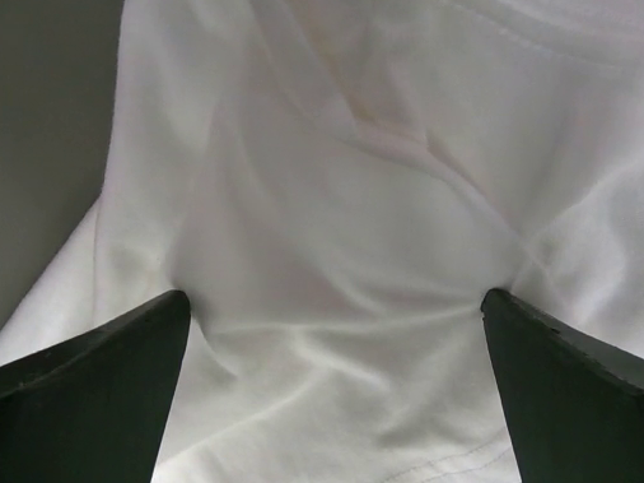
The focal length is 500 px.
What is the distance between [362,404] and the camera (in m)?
0.16

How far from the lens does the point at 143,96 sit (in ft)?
0.43

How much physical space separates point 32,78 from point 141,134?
0.04 m

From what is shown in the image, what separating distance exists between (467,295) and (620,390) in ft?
0.19

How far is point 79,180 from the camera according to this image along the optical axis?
0.513 ft

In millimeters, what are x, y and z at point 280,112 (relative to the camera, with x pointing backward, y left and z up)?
(-129, 11, 33)

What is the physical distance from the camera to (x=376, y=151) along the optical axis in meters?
0.13

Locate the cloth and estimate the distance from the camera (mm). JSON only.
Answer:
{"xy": [349, 177], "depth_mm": 133}

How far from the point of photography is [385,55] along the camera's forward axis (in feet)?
0.40

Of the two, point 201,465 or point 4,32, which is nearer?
point 4,32

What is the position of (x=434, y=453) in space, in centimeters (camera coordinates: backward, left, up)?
(-16.2, -3.7, -6.9)

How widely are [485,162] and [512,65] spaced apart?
25 millimetres

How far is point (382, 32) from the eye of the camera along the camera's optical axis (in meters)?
0.12

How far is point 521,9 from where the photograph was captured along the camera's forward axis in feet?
0.35

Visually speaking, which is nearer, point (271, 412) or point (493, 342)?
point (493, 342)

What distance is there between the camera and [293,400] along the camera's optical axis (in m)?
0.17

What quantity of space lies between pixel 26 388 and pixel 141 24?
0.291 feet

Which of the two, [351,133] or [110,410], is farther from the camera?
[351,133]
